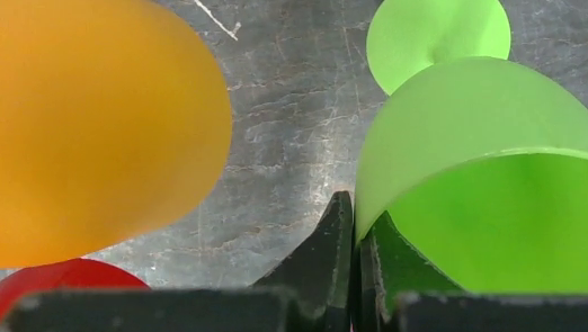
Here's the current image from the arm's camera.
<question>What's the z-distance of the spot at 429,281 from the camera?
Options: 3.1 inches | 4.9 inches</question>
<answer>3.1 inches</answer>
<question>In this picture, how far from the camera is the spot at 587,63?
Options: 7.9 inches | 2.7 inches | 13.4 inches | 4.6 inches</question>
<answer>13.4 inches</answer>
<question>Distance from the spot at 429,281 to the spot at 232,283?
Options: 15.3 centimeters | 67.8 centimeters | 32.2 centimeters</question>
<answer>32.2 centimeters</answer>
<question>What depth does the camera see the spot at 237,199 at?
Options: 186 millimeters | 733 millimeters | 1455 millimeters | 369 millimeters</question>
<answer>369 millimeters</answer>
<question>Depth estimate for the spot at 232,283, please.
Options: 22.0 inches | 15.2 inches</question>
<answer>15.2 inches</answer>
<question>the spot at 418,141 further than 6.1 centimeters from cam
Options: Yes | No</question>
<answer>Yes</answer>
